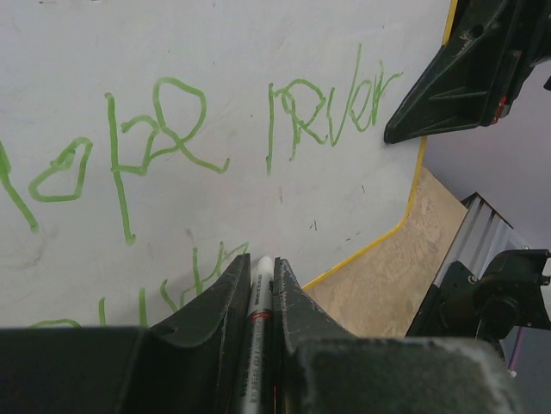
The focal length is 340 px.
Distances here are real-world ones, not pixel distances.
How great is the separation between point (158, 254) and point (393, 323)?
14.89 inches

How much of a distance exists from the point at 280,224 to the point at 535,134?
1.834ft

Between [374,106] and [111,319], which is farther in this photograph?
[374,106]

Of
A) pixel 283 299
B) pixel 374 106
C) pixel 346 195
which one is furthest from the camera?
pixel 346 195

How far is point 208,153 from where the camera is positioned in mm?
146

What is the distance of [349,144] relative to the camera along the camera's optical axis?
202 millimetres

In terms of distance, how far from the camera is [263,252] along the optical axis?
197mm

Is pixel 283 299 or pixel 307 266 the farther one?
pixel 307 266

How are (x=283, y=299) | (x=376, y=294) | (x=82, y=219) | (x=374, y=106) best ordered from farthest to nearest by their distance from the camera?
(x=376, y=294) > (x=374, y=106) > (x=82, y=219) > (x=283, y=299)

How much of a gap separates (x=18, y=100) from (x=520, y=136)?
671 mm

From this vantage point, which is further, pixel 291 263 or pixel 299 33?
pixel 291 263

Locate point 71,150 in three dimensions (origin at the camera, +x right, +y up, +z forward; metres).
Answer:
(-0.071, 0.020, 0.113)

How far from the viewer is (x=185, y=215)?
0.499 feet

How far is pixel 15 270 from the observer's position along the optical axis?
11.8 centimetres

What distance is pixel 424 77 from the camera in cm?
21.4

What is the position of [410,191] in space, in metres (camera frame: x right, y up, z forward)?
(0.106, 0.015, 0.275)

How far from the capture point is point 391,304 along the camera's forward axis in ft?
1.50

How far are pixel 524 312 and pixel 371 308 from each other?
0.17m

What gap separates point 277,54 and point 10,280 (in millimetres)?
135

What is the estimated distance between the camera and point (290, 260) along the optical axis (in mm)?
216

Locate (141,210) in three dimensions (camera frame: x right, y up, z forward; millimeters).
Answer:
(-58, -1, 138)

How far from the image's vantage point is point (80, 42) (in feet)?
0.34
